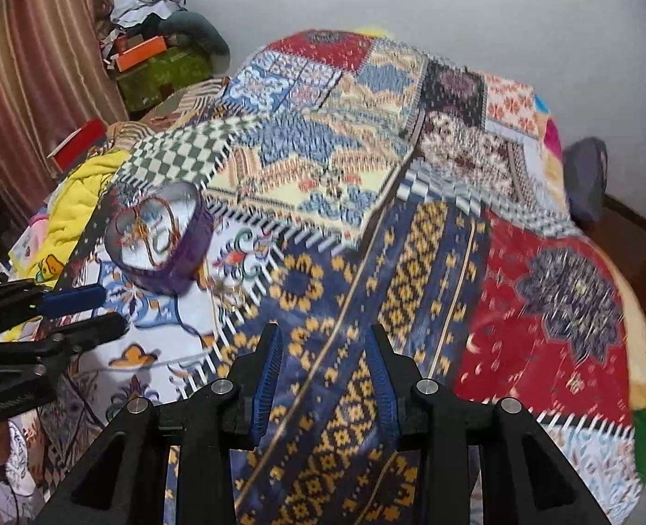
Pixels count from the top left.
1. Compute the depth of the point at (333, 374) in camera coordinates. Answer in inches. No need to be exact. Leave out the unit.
7
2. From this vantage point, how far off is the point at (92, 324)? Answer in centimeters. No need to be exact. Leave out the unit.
12
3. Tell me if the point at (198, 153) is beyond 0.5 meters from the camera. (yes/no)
no
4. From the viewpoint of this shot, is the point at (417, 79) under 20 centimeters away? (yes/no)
no
